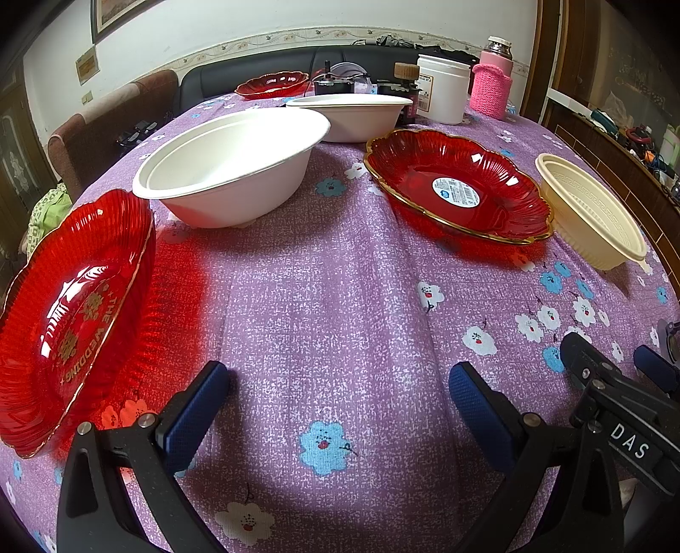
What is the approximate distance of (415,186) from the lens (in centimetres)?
20.1

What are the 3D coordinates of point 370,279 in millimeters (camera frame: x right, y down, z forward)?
(16, -4, 135)

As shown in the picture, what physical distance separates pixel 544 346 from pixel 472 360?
0.179 ft

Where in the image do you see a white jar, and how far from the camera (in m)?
(442, 89), 0.277 m

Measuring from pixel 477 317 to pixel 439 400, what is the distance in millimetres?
55

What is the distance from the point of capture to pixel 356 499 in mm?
79

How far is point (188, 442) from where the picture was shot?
0.065 metres

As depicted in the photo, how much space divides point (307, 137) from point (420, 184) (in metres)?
0.102

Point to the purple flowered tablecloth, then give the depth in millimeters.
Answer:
(332,298), 138 millimeters

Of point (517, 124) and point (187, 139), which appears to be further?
point (517, 124)

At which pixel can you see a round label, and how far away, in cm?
[457,187], 20.4 cm

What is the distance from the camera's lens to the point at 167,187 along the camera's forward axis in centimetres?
16.8

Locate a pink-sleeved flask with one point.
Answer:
[493,81]

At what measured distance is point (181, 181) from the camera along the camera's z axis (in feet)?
0.607

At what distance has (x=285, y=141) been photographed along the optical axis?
0.192 metres

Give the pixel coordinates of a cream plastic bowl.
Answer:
[591, 213]

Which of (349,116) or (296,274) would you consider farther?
(349,116)

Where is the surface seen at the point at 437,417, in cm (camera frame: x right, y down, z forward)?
(4.2, 5.6, 9.7)

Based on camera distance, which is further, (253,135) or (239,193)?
(253,135)

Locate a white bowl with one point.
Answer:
[234, 166]

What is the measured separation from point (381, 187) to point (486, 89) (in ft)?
1.430

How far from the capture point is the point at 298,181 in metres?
0.174

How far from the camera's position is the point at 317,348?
4.78 inches
